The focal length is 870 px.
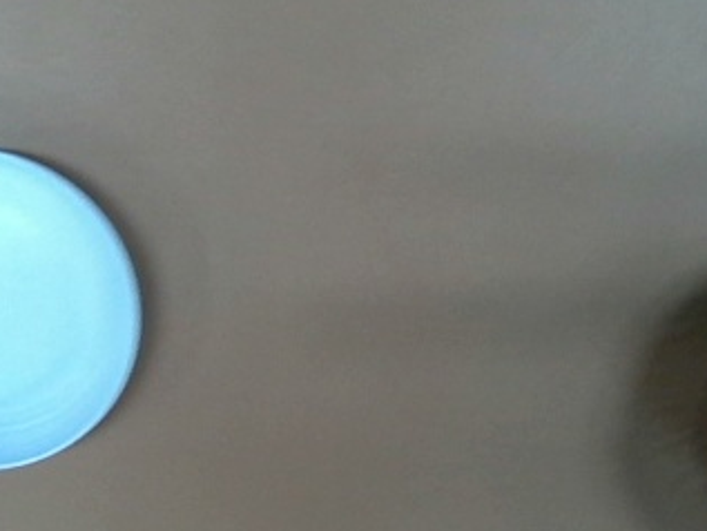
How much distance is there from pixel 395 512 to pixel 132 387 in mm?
190

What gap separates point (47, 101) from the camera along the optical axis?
1.629 feet

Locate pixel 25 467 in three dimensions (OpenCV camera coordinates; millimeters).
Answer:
(-213, 131, 538)

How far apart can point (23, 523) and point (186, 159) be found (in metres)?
0.263

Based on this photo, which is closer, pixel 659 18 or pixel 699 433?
pixel 659 18

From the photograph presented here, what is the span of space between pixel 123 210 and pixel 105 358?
9.1cm

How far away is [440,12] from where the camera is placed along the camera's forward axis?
514 millimetres

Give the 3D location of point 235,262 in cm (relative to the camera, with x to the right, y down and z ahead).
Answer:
(-7.3, -0.2, 52.8)

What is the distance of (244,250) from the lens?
1.731 feet

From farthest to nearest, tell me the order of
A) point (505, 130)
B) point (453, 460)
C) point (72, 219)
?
point (453, 460) → point (505, 130) → point (72, 219)

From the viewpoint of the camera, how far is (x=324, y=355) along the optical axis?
54.6cm

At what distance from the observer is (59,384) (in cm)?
51.9

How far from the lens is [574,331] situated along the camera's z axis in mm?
561

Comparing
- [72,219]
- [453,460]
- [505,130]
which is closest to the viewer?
[72,219]

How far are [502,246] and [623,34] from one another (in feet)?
0.463

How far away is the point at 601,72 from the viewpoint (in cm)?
53.2

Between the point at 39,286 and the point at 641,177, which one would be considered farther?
the point at 641,177

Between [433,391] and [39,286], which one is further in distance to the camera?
[433,391]

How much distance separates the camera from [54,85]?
0.495 meters

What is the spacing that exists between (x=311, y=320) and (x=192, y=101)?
0.499 ft

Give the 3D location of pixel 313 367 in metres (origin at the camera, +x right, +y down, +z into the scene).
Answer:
(-0.026, 0.064, 0.547)

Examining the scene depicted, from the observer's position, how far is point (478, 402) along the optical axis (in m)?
0.563

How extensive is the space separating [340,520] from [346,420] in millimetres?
70
